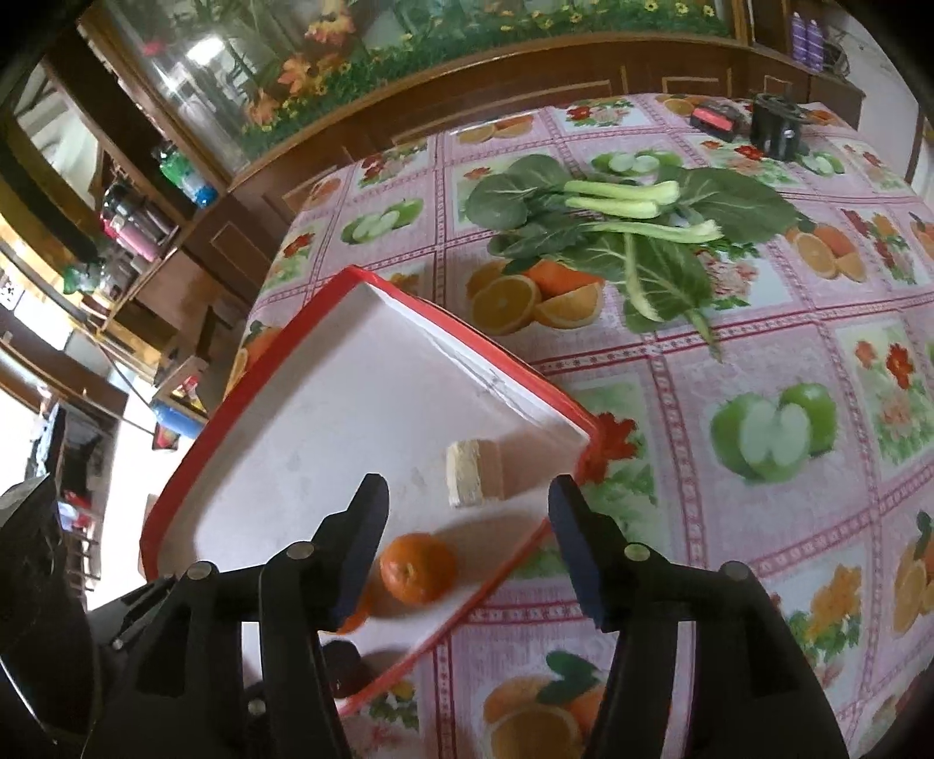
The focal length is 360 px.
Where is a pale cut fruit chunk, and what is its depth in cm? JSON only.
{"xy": [474, 472], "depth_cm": 14.5}
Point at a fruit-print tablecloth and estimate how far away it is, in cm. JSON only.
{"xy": [759, 420], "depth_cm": 13.2}
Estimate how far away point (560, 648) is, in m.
0.12
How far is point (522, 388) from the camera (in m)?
0.17
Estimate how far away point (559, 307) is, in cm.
20.0
